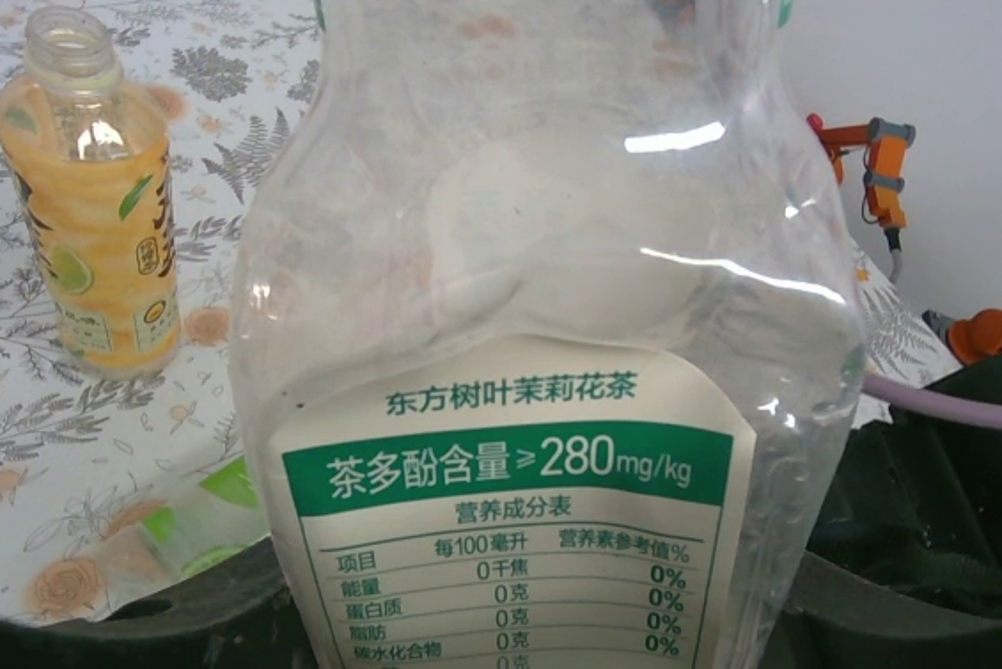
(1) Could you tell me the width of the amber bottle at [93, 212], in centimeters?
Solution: 6.2cm
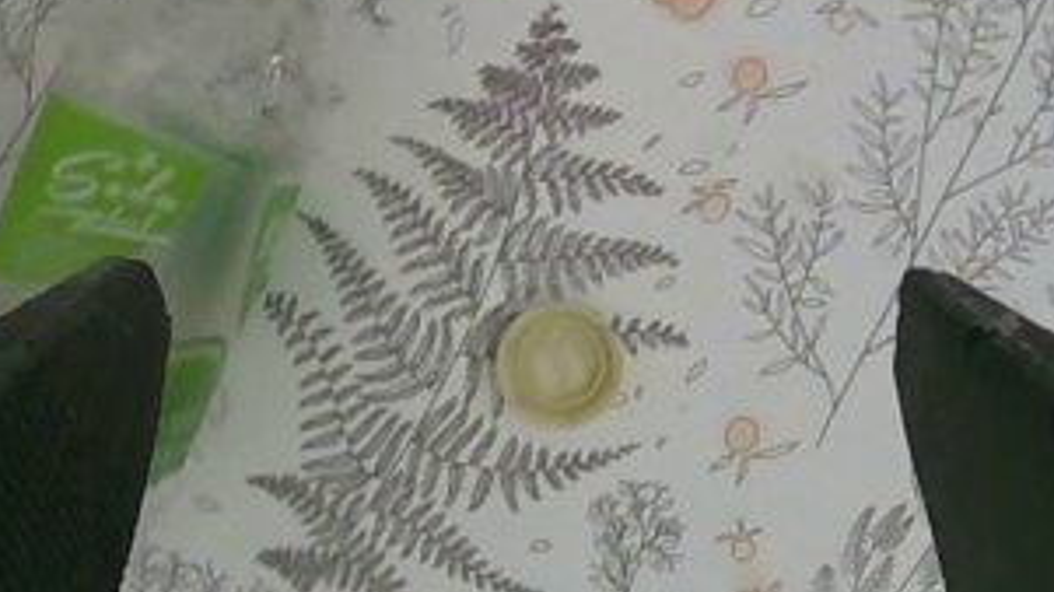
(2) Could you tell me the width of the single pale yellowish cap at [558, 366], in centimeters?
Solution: 3.1cm
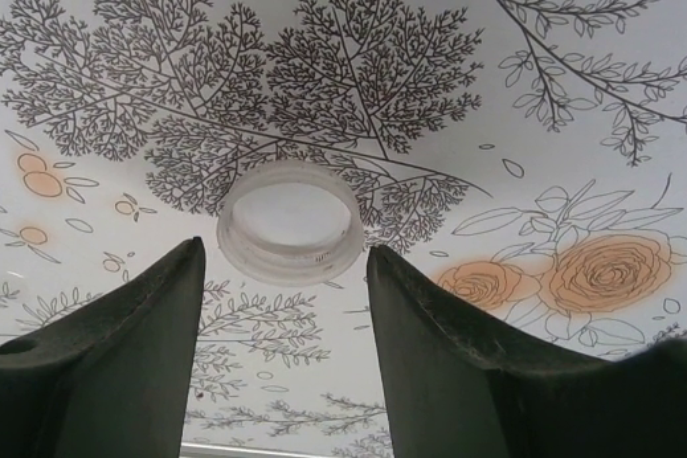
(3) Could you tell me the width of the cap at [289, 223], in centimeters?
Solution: 4.3cm
